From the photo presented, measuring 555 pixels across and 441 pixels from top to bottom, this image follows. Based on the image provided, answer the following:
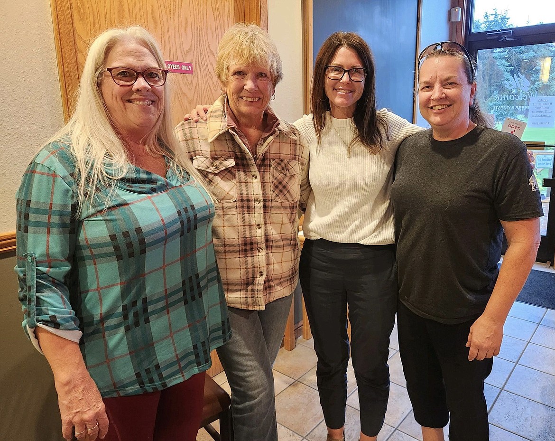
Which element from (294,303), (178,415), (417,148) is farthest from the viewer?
(294,303)

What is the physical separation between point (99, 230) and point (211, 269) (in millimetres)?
357

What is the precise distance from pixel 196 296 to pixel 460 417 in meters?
0.96

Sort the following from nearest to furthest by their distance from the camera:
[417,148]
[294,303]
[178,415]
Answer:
[178,415] → [417,148] → [294,303]

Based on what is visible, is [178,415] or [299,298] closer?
[178,415]

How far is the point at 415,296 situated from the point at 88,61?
1.19 m

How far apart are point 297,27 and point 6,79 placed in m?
1.63

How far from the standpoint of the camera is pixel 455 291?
1.29 m

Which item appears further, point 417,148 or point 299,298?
point 299,298

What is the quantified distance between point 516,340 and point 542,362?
280 millimetres

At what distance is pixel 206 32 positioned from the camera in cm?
209

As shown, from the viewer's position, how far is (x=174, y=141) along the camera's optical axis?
1.21 m

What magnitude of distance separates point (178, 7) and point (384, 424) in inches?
86.2

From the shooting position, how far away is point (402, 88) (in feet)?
11.9

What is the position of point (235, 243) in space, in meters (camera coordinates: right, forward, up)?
(-0.14, 1.34, -0.08)

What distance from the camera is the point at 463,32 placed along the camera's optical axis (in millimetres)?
4387

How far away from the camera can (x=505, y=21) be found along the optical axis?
4.16 metres

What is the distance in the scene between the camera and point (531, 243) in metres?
1.19

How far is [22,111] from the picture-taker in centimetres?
145

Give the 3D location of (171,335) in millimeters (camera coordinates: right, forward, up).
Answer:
(-276, 1078, -300)

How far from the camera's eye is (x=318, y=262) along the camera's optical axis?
1.54 meters

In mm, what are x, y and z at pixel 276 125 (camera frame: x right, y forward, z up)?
(-4, 1434, 329)

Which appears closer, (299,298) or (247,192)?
(247,192)
